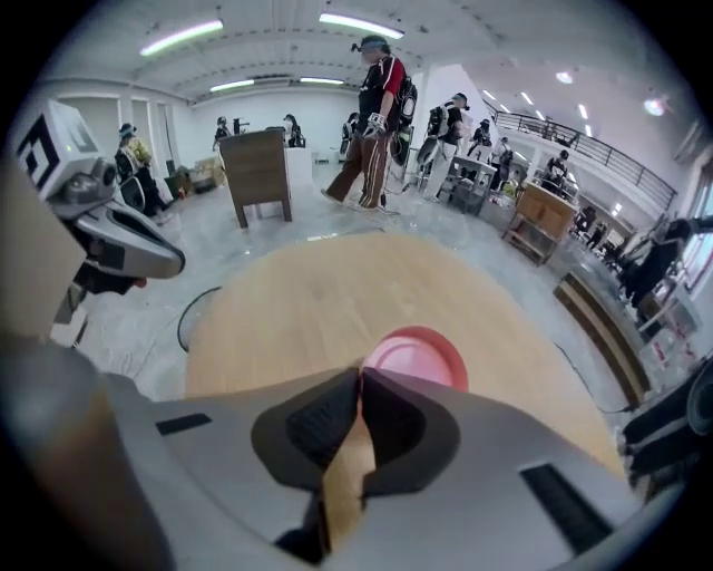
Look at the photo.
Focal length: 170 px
Looking at the surface at [338, 310] and the surface at [374, 344], what sits nearer the lens is the surface at [374, 344].
The straight-line distance between the surface at [338, 310] and the surface at [374, 344] is 6.2 cm.
Looking through the camera, the wooden table at pixel [302, 300] is about 21.4 cm away.
Compared with the surface at [223, 334], the surface at [290, 231] is farther from the lens by 108.3 cm.
Seen from the camera, of the surface at [272, 196] and the surface at [210, 289] the further one is the surface at [272, 196].
